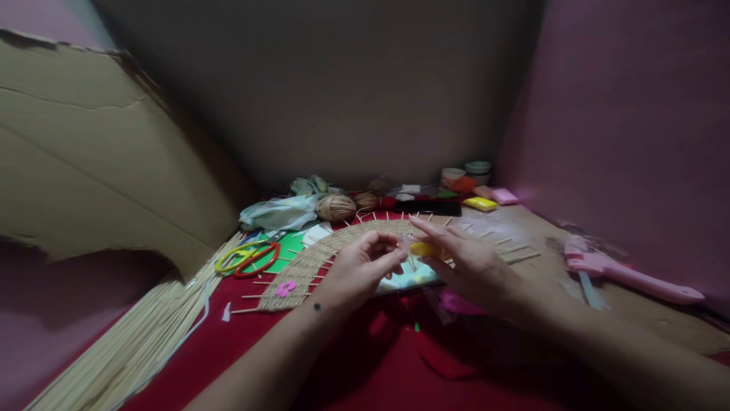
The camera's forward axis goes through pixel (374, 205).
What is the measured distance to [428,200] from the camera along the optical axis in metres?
0.49

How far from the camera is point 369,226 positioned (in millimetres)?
398

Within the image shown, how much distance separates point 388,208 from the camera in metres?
0.47

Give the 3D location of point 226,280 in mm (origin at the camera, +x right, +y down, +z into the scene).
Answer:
(-262, 177, 320)

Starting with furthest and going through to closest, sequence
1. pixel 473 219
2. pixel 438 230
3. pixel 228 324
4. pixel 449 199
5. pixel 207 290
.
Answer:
pixel 449 199 > pixel 473 219 > pixel 207 290 > pixel 228 324 > pixel 438 230

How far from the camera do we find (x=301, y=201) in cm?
42.1

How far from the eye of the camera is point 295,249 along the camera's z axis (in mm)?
370

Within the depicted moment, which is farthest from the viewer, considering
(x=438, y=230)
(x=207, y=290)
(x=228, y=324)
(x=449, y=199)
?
(x=449, y=199)

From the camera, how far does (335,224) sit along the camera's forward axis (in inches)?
17.19

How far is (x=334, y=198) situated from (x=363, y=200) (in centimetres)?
7.7

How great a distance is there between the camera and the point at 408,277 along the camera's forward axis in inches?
10.43

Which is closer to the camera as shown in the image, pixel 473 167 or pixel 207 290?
pixel 207 290

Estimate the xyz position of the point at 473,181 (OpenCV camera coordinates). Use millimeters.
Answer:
(266, -85, 488)

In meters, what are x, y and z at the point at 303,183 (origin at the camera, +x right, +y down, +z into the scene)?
(-0.187, -0.076, 0.477)

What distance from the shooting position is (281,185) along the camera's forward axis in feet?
1.68

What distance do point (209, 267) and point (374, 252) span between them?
0.34 meters

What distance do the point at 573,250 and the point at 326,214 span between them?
435mm

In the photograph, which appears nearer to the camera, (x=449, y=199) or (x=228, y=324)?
(x=228, y=324)

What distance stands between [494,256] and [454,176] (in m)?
0.40

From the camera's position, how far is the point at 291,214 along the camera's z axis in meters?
0.42

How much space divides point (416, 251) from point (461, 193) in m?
0.38

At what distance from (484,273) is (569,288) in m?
0.20
